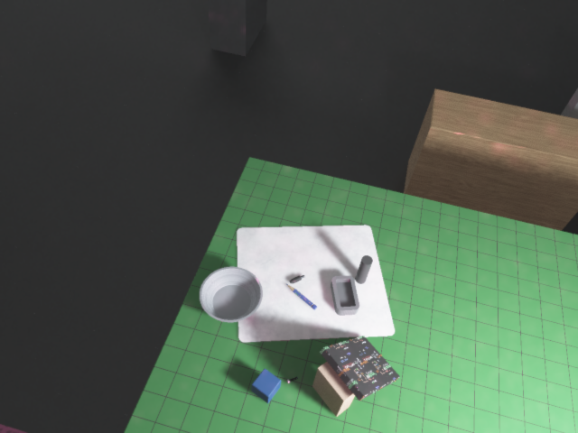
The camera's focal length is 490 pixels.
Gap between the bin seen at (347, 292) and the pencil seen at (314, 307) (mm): 36
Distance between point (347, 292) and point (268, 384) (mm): 268
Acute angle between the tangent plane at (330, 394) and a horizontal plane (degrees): 90
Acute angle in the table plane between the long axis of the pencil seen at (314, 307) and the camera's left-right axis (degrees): 42
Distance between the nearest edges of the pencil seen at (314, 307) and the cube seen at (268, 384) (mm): 171
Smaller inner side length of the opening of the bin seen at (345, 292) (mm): 32
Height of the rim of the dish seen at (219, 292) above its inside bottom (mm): 34
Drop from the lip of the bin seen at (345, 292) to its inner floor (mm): 14
